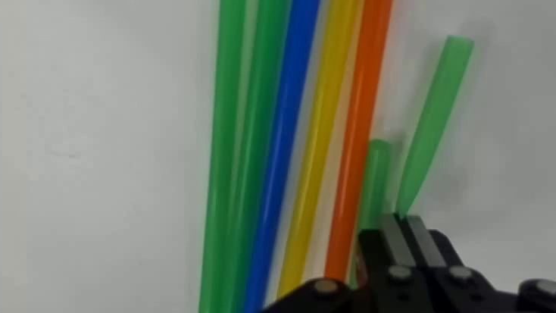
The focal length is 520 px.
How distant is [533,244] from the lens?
0.164 meters

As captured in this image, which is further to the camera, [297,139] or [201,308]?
[201,308]

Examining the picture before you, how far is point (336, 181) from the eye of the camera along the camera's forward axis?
0.557 ft

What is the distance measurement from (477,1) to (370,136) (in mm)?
48

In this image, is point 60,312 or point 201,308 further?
point 60,312

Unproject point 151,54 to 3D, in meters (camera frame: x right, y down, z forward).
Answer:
(-0.040, -0.032, 0.167)

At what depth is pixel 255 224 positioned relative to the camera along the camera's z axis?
7.12 inches

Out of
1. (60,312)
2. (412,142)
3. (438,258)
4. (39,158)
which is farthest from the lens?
(60,312)

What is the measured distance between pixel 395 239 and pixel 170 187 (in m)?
0.083

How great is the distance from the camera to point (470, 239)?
0.552 feet

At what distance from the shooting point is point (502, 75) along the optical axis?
0.146 metres

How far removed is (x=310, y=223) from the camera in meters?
0.176

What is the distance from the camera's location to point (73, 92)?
0.179m

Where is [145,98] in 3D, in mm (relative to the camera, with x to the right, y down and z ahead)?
(-43, -19, 174)

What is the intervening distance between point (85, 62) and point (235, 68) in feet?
0.170

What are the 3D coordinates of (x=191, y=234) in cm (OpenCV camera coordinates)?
(-3.2, 2.9, 19.2)

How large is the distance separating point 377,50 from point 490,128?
0.136 ft

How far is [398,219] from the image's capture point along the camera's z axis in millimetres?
161

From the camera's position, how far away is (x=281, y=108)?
16.0 cm

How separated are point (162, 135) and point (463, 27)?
10.1cm

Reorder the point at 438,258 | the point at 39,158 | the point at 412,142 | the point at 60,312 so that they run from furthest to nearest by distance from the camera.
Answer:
the point at 60,312 → the point at 39,158 → the point at 412,142 → the point at 438,258

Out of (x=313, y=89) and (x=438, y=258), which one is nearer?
(x=438, y=258)

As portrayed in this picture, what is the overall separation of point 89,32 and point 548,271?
16.8 centimetres
